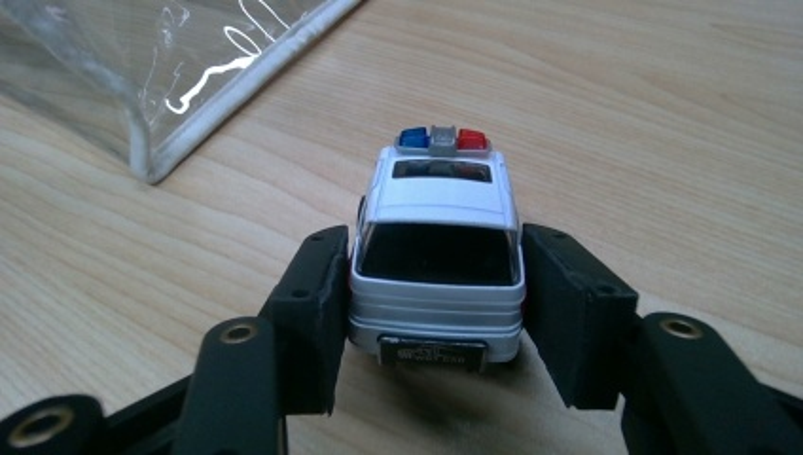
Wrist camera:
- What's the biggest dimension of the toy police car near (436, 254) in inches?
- 2.1 inches
